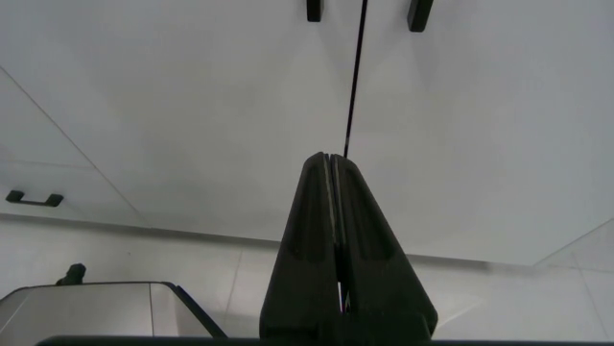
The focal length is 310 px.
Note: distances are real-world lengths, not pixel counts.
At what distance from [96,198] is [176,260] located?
0.224 metres

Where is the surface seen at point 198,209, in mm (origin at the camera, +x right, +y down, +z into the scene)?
(-213, 71, 624)

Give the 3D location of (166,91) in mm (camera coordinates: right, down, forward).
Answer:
(-156, -92, 353)

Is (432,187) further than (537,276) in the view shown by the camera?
No

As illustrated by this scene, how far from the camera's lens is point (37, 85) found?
35.8cm

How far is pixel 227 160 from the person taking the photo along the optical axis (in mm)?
467

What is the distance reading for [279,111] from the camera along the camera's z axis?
368 millimetres

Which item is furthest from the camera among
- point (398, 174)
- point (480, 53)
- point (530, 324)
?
point (530, 324)

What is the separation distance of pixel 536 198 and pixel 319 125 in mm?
356

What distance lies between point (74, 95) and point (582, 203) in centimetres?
70.3

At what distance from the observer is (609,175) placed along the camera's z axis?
40.9 cm

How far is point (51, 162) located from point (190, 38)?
1.297 ft

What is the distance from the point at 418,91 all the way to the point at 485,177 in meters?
0.205

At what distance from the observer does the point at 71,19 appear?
28.3cm

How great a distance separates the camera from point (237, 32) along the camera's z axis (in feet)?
0.927

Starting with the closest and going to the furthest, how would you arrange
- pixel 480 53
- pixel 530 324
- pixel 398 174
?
pixel 480 53 < pixel 398 174 < pixel 530 324

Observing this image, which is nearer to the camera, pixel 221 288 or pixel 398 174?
pixel 398 174

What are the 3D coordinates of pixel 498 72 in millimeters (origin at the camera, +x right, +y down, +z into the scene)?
(183, -96, 296)

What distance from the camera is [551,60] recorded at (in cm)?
28.1

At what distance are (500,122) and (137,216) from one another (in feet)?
2.250

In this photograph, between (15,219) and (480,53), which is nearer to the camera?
(480,53)

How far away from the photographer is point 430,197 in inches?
20.08

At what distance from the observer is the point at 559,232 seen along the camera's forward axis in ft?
1.733
